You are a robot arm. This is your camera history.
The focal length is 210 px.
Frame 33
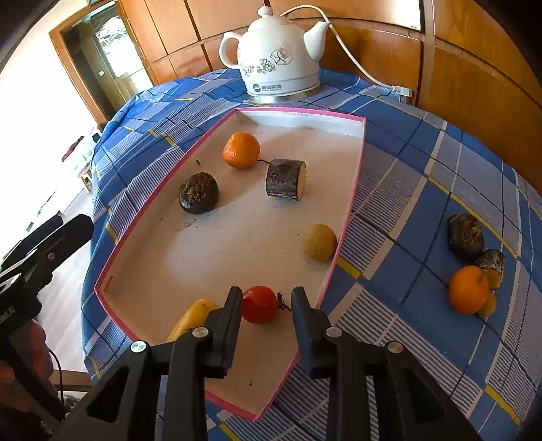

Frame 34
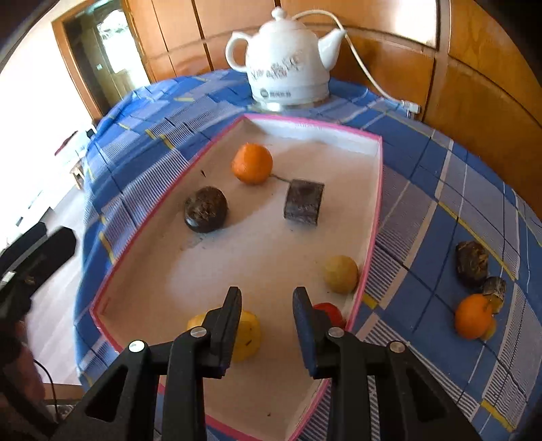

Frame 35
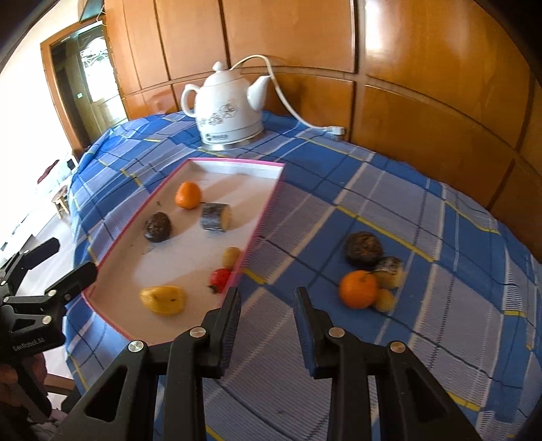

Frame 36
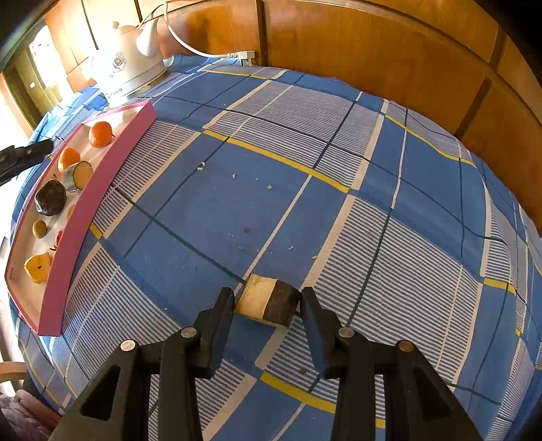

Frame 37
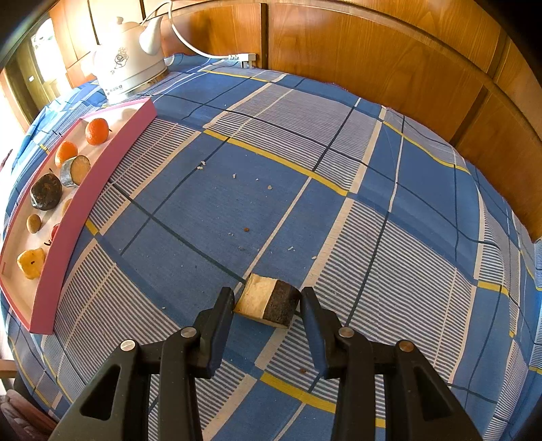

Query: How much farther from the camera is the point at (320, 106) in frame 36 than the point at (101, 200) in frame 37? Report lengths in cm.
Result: 5.6
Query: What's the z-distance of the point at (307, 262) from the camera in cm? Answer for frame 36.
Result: 14.3
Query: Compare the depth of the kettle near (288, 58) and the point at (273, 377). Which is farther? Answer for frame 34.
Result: kettle near (288, 58)
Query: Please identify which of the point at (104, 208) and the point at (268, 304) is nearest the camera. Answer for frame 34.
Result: point at (268, 304)
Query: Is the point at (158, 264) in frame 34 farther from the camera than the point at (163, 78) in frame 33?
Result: no
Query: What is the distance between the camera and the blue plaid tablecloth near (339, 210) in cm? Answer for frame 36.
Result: 15.9
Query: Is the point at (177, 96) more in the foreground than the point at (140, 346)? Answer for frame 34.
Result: no
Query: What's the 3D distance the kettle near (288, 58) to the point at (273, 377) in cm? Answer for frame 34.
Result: 38.6
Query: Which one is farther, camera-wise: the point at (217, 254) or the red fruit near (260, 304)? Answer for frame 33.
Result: point at (217, 254)
